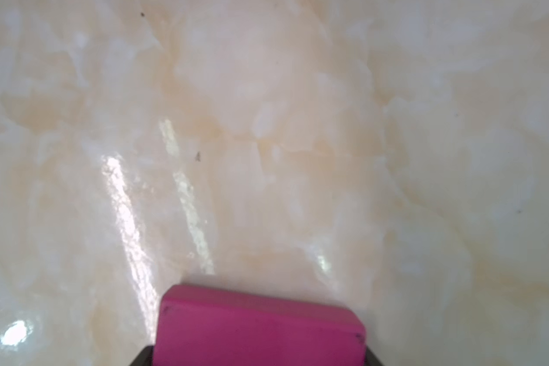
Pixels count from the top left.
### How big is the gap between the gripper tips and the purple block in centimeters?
About 1.5 cm.

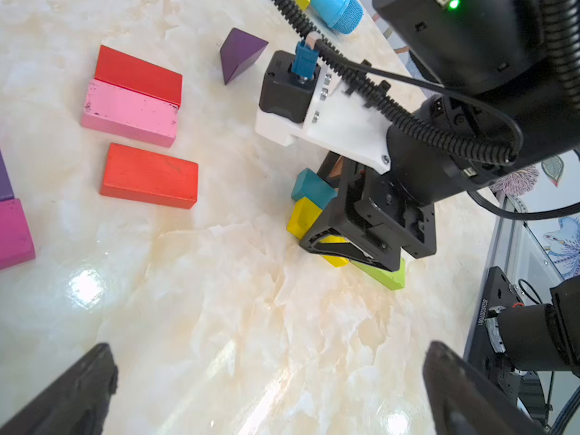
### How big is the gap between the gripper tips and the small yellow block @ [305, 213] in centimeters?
About 17.9 cm.

